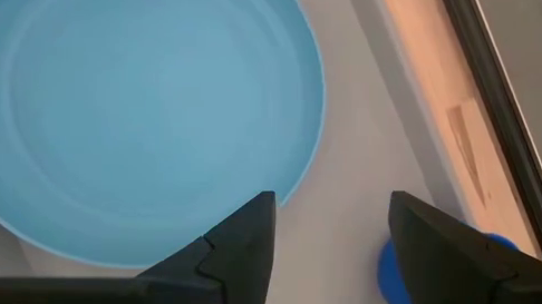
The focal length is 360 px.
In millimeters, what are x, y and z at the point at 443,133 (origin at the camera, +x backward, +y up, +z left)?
(-326, 18, -161)

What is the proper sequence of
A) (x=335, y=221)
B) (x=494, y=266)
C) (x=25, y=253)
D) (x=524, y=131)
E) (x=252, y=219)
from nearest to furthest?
1. (x=494, y=266)
2. (x=252, y=219)
3. (x=25, y=253)
4. (x=335, y=221)
5. (x=524, y=131)

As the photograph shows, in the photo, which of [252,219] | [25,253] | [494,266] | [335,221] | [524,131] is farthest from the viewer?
[524,131]

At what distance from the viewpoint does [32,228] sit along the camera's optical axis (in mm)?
240

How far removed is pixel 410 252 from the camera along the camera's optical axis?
88 mm

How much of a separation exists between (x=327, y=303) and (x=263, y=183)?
11.8 cm

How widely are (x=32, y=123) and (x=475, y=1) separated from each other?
0.411 meters

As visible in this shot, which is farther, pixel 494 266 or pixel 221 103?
pixel 221 103

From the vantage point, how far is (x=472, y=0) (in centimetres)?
35.0

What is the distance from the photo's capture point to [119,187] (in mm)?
272

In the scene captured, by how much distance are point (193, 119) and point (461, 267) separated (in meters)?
0.253

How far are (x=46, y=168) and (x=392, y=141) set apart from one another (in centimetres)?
28.1

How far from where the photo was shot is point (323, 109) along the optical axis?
0.281 m

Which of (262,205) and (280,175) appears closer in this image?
(262,205)

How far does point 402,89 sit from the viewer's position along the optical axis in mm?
334

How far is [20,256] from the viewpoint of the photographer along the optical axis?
0.261 meters

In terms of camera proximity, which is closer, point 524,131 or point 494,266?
point 494,266

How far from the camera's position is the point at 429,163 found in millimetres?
333

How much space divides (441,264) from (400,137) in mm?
280

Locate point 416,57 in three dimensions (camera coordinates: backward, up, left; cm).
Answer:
(-34.7, 9.4, -14.5)

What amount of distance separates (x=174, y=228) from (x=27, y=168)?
0.110 m

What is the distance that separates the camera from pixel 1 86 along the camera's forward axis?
26.8cm

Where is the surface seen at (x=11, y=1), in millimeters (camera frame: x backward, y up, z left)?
(-258, 104, 178)
